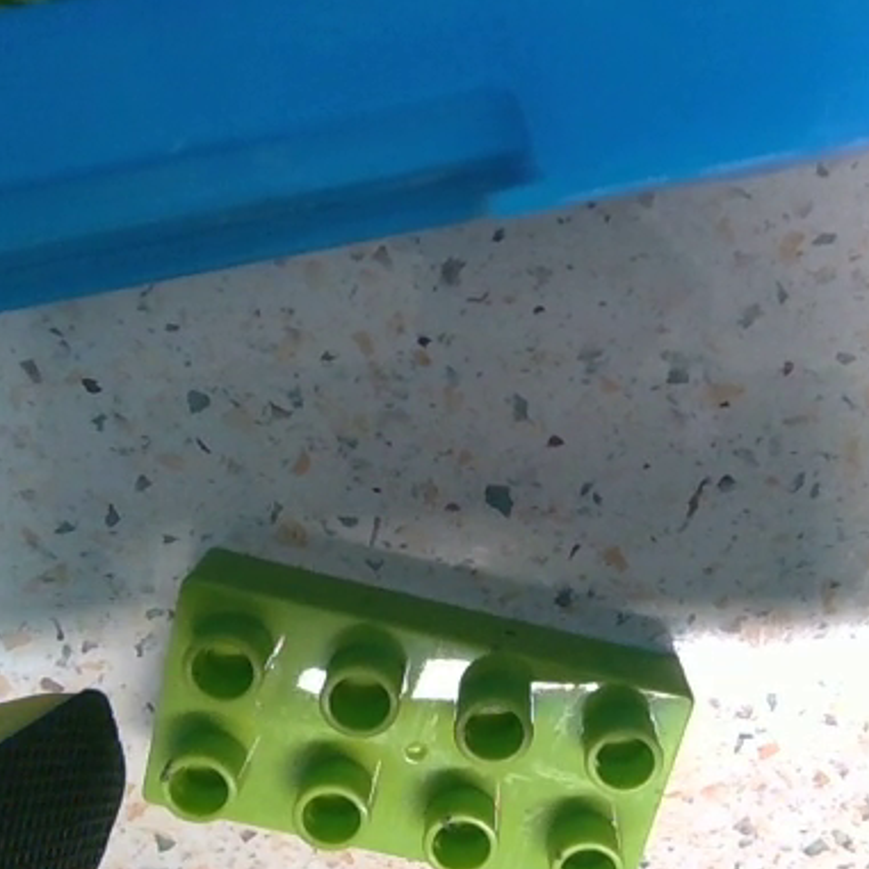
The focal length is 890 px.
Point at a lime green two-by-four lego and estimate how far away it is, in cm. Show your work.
Pixel: (416, 728)
Edge pixels: (162, 674), (662, 791)
Size in the image = √((662 − 162)² + (791 − 674)²) = 514 px
True size ≈ 6.3 cm
Depth = focal length × true size ÷ size in the image = 890 × 6.3 ÷ 514 = 10.9 cm
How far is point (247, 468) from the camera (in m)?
0.110
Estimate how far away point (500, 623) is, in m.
0.114
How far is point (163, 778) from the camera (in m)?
0.107
